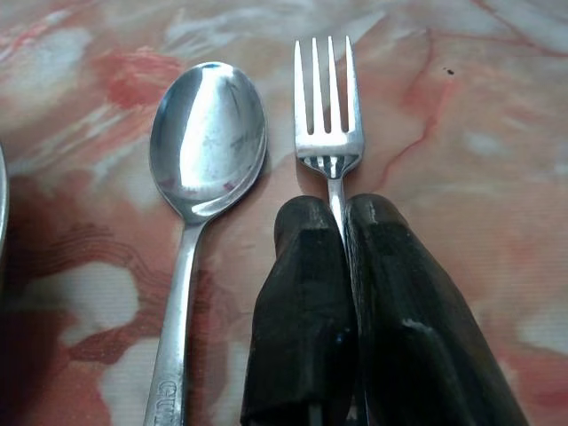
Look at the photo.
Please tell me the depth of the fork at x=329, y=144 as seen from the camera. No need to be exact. About 13 cm.
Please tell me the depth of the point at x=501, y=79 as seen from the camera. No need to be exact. About 15 cm.
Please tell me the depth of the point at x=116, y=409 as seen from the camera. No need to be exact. About 9 cm.
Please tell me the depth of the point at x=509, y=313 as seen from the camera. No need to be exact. About 10 cm.
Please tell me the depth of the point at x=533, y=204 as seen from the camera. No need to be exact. About 12 cm.
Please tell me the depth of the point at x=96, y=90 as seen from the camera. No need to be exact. About 17 cm.
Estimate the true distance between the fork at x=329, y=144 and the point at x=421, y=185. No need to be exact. About 4 cm.
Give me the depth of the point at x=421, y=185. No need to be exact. About 12 cm.
